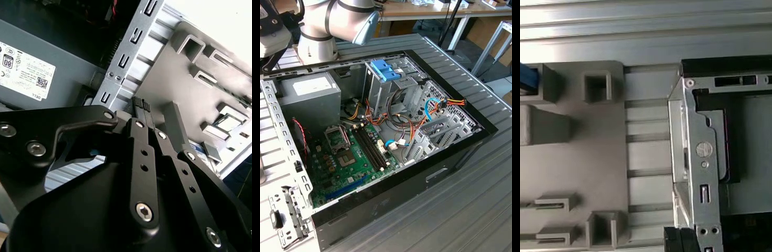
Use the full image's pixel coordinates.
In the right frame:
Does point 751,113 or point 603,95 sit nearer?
point 751,113

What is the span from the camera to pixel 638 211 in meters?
0.370

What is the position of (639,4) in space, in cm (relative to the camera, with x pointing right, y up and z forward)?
(-0.8, 14.2, 37.4)

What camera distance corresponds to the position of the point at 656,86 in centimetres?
37.2

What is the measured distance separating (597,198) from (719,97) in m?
0.216

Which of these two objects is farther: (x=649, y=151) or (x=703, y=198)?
(x=649, y=151)

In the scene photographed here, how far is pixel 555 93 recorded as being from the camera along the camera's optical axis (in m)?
0.363

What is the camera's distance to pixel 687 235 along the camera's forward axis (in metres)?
0.146

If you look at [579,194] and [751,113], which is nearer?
[751,113]

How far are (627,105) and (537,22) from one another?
0.144 metres

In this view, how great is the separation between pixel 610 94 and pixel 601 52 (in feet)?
0.233

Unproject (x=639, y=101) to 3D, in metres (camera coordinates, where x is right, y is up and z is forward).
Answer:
(-0.007, 0.028, 0.372)

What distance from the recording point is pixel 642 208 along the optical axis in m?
0.370

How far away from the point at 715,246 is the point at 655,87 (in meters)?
0.214

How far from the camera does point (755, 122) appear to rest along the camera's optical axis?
0.210 meters

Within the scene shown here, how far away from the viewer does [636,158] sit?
14.59 inches

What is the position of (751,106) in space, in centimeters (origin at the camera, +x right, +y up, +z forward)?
(7.0, 1.3, 21.0)

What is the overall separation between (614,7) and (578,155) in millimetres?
176

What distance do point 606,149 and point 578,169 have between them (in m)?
0.039

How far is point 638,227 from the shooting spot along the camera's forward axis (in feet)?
1.211

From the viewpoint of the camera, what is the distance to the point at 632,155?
0.371m
